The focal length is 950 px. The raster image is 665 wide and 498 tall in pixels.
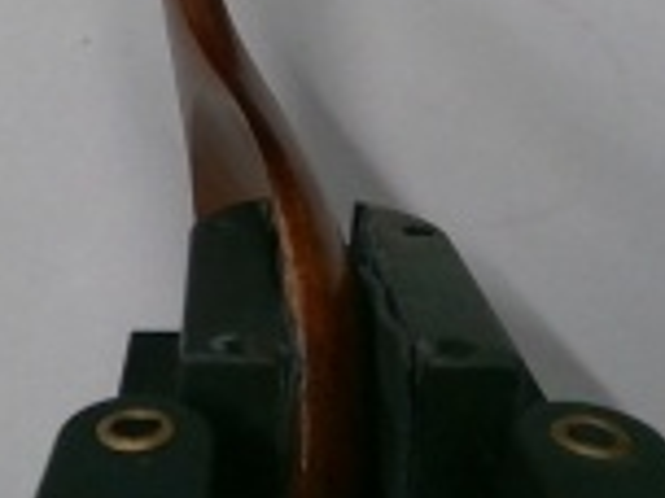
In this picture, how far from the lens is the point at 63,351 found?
0.397 ft

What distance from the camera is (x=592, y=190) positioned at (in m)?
0.12

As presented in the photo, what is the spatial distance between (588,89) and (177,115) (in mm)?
56

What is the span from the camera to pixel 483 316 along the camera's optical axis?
78 millimetres

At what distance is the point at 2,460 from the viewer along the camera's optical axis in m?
0.12

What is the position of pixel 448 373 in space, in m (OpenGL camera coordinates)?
(0.008, -0.009, -0.072)

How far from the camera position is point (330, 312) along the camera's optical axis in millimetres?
86

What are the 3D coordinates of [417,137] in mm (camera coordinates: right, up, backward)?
(11, 15, -129)

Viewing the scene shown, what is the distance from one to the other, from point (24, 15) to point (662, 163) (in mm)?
97

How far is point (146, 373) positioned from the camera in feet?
0.27

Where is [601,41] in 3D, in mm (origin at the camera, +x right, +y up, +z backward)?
(36, 28, -133)

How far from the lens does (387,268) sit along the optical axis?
0.09 meters

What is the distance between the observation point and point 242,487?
2.88 inches

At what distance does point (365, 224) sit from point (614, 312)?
0.04m

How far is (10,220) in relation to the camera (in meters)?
0.13

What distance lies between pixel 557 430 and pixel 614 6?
8.2cm

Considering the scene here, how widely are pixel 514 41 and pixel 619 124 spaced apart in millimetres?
19

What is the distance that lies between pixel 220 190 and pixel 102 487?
5.1 cm

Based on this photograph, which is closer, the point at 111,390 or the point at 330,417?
the point at 330,417
